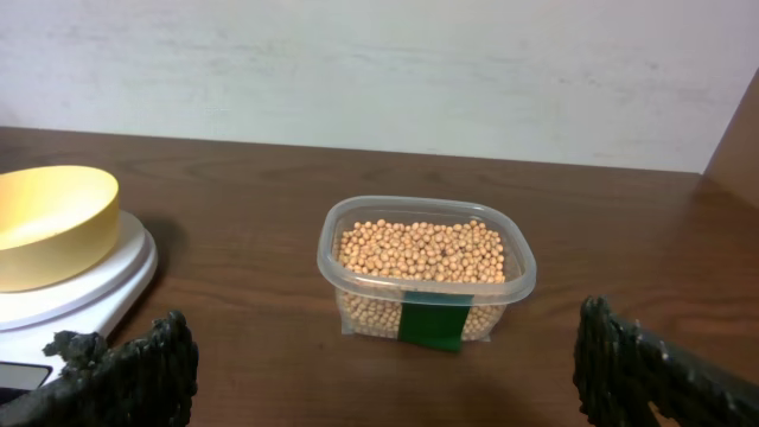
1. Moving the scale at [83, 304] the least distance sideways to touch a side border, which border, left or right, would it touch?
left
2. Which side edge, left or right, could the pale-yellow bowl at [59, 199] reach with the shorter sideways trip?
left
